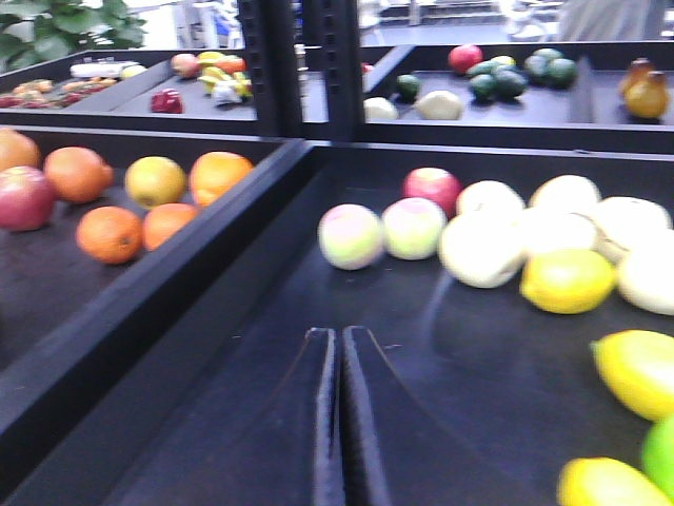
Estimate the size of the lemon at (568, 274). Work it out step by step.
True size: about 6.4 cm
Edges: (568, 249), (568, 313)
Size in pixels = 313 - 249 = 64 px
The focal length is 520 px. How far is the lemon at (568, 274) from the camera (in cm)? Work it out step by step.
Distance = focal length * true size / size in pixels = 520 * 6.4 / 64 = 52.0 cm
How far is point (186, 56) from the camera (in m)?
1.681
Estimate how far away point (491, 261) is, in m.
0.550
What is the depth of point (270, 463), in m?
0.067
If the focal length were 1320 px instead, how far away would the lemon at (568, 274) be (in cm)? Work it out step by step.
Distance = focal length * true size / size in pixels = 1320 * 6.4 / 64 = 132.0 cm
